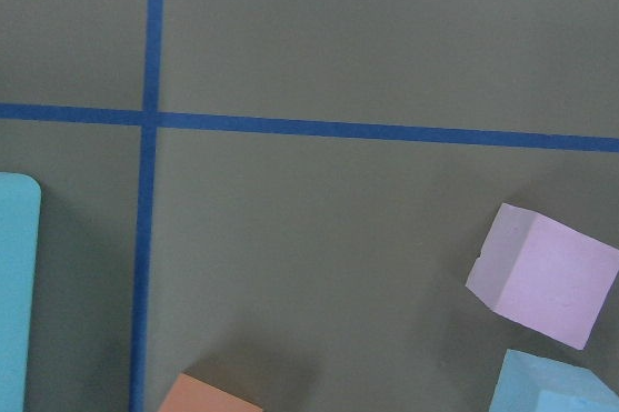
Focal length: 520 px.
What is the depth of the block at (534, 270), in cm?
29.9
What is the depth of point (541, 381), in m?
0.305
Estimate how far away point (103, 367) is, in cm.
33.7
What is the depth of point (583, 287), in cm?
29.1
